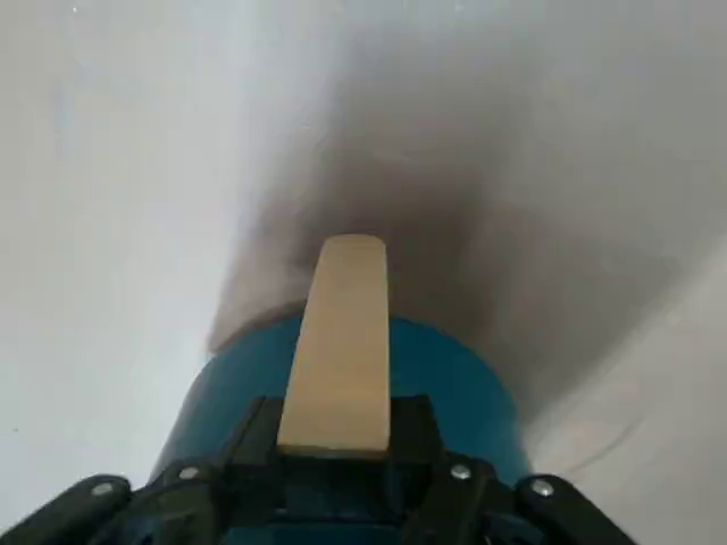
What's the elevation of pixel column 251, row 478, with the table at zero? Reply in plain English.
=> Pixel column 251, row 478 is 15.4 cm above the table.
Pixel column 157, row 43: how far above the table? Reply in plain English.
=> Measured up from the table, pixel column 157, row 43 is at 0.0 cm.
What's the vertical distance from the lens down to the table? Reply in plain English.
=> The camera is 21.7 cm above the table.
